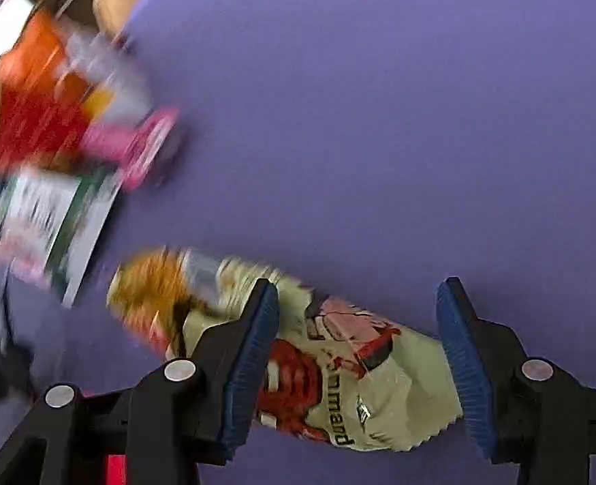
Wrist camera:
What's the depth of the surface at (419,297) in this frame (cm)? Answer in JSON. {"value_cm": 13.0}
The surface at (468,21) and the surface at (75,80): which is further from the camera? Answer in JSON. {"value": "surface at (75,80)"}
For this photo, is the surface at (327,121) or the surface at (278,2) closer to the camera? Answer in JSON. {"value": "surface at (327,121)"}
Measure the straight-line distance from the surface at (468,21) to the surface at (75,80). (in cm) Answer in JSON. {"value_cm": 28.3}
The surface at (587,26) — depth (cm)? Answer in JSON. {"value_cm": 12.3}
